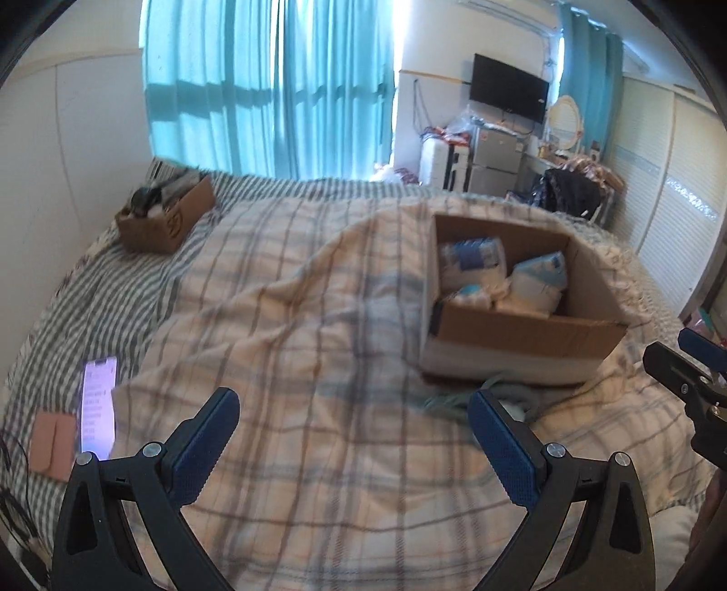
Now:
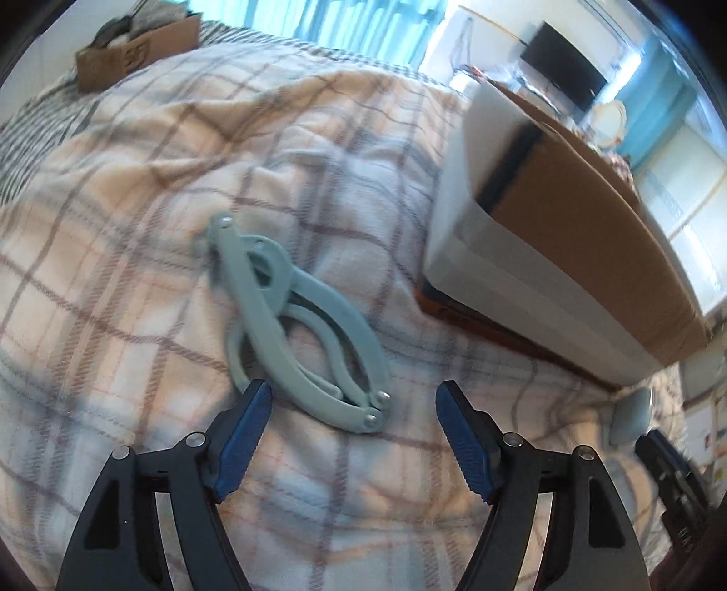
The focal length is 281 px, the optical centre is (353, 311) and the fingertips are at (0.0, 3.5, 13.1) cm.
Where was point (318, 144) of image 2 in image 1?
[348, 303]
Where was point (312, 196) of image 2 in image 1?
[356, 339]
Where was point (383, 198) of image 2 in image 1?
[392, 328]
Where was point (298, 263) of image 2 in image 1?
[360, 376]
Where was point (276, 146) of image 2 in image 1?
[324, 308]
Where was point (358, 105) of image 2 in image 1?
[360, 255]
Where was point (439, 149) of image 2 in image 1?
[421, 264]
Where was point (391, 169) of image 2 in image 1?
[393, 302]
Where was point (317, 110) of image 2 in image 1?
[337, 271]
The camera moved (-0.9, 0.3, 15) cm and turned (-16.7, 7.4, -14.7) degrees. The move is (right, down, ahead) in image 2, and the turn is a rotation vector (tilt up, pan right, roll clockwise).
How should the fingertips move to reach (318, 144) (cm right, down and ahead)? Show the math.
Match in image 1: (348, 303)
Lens distortion: too large to triangulate
Estimated depth ≈ 16.7 cm
Right of the camera ≈ -2.4 cm
Down from the camera ≈ -11.4 cm
From the fingertips = (right, down, depth) - fingertips = (-2.4, -11.4, 16.7) - (0.0, 3.5, 13.1) = (-2.4, -14.9, 3.6) cm
Would the fingertips close on that exact spot? no
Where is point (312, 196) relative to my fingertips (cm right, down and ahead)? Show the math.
Match in image 1: (356, 339)
Lens distortion: too large to triangulate
Estimated depth ≈ 15.0 cm
Right of the camera ≈ -2.3 cm
Down from the camera ≈ -6.6 cm
From the fingertips = (right, down, depth) - fingertips = (-2.3, -6.6, 15.0) - (0.0, 3.5, 13.1) = (-2.3, -10.1, 1.9) cm
Would the fingertips close on that exact spot? no
